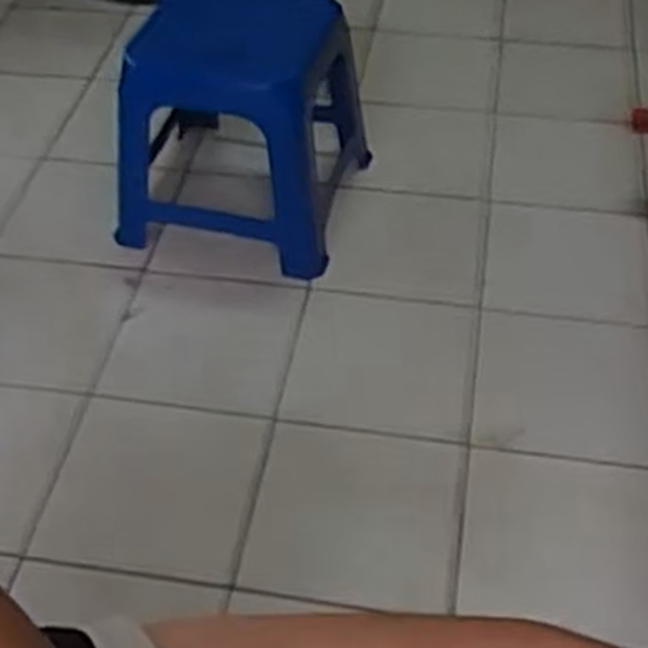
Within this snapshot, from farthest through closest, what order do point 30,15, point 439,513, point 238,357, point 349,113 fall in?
point 30,15 > point 349,113 > point 238,357 > point 439,513

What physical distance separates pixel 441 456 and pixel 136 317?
388 mm

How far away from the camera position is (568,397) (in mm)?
1185

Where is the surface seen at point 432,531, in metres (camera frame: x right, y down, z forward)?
(0.106, 0.201, 1.098)

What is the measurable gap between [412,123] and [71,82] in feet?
1.724

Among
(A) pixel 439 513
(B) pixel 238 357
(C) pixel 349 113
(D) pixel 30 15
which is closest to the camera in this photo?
(A) pixel 439 513

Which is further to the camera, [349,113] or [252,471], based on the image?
[349,113]

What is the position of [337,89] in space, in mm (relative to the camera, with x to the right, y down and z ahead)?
(17, -299, 1388)

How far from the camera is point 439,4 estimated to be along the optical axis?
6.030ft

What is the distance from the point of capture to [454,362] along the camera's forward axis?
1227 mm

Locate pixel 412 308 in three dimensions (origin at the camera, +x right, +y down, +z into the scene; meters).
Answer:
(0.103, -0.018, 1.288)

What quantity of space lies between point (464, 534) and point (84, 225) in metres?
0.633

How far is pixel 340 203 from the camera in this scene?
4.730 feet

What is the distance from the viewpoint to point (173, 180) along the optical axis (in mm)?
1474

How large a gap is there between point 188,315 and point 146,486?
214 mm

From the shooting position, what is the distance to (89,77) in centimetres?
166.2

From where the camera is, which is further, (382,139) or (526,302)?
(382,139)

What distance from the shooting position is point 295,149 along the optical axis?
1261 mm

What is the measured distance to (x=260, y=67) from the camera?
118.6 cm

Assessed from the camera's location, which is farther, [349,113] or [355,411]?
[349,113]

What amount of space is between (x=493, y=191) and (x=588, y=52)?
38.3cm

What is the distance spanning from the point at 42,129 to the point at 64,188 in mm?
169

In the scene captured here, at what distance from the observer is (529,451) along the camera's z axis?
1139mm
